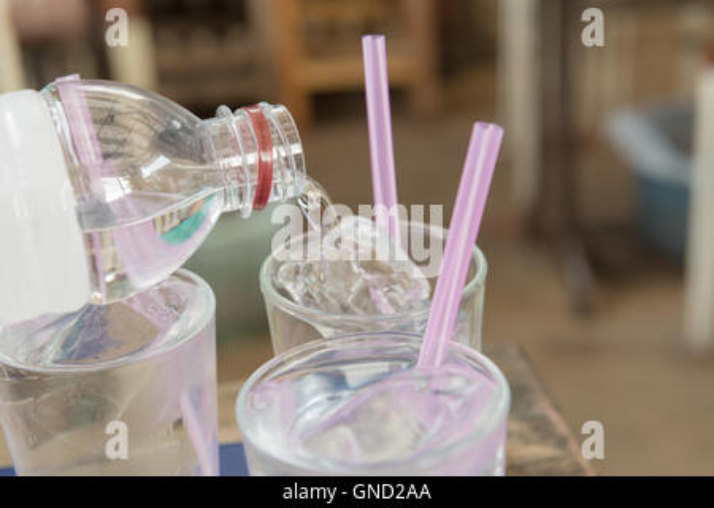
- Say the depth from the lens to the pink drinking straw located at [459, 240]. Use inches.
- Somewhere near 14.9 in.
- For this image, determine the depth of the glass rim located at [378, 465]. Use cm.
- 34.5 cm from the camera.
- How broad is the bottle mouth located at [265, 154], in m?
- Probably around 0.029 m.
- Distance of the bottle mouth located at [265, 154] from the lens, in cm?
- I'd estimate 41.8 cm.
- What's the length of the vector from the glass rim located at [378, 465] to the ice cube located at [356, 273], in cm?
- Close to 13.1 cm.
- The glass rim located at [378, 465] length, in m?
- I'd guess 0.071 m.
